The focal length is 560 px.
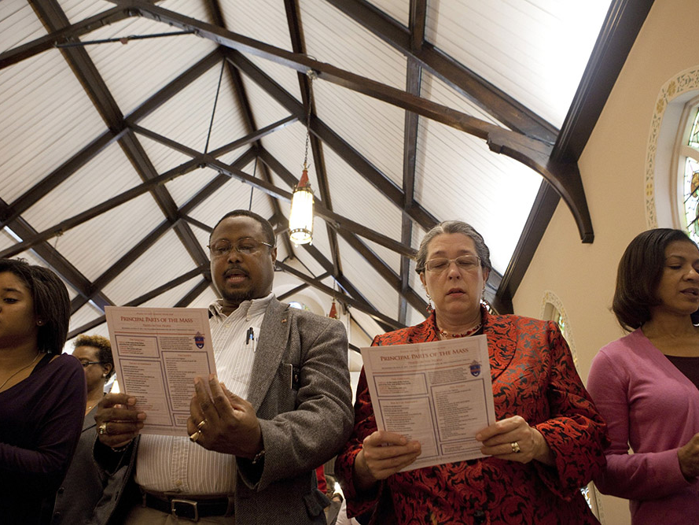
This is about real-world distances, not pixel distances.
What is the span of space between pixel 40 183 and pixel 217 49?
9.44ft

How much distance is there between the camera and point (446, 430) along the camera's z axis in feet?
3.79

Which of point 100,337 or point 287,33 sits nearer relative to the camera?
point 100,337

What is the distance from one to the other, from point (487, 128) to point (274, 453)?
3.18 metres

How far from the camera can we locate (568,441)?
1.21 metres

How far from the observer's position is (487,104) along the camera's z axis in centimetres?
402

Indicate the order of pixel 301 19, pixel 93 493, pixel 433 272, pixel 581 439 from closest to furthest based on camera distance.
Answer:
pixel 581 439 → pixel 433 272 → pixel 93 493 → pixel 301 19

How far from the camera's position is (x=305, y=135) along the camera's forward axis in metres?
7.63

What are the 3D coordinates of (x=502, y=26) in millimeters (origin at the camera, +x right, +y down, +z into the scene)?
(997, -1534, 3646)

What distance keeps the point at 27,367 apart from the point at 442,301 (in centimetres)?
118

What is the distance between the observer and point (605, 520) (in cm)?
352

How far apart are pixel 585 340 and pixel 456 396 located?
10.1 ft

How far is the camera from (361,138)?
21.1 feet

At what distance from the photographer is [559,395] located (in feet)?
4.39

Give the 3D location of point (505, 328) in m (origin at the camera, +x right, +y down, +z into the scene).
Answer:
(0.41, 0.18, 1.49)

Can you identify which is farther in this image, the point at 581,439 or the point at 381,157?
the point at 381,157

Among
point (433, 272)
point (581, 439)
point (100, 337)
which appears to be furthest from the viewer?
point (100, 337)

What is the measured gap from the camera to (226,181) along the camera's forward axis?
9.54 metres

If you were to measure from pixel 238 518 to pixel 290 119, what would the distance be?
637 cm

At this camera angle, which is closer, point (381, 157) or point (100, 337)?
point (100, 337)

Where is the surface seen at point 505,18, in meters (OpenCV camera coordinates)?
(1.00, -1.56, 3.59)

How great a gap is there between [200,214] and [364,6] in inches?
233

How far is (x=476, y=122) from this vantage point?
13.0 ft
